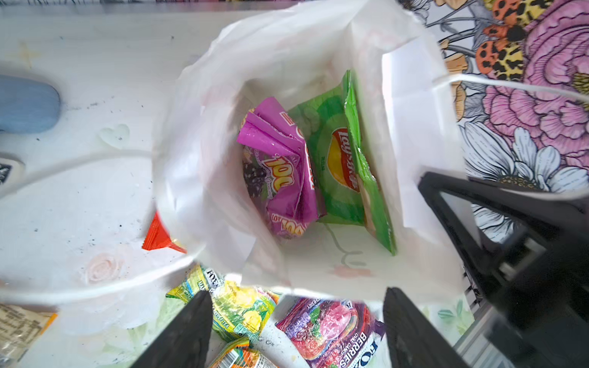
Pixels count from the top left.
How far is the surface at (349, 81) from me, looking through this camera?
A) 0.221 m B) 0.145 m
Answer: A) 0.221 m
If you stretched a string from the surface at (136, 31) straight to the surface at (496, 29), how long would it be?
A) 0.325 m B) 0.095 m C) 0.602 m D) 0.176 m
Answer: C) 0.602 m
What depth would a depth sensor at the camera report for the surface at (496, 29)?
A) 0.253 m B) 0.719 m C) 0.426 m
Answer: C) 0.426 m
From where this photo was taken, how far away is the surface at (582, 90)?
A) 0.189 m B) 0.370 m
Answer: B) 0.370 m
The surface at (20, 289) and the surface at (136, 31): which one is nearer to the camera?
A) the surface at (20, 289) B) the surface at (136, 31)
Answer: A) the surface at (20, 289)
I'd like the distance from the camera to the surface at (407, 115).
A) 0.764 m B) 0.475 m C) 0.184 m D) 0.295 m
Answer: C) 0.184 m
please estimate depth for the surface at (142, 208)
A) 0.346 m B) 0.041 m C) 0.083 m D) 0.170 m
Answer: A) 0.346 m
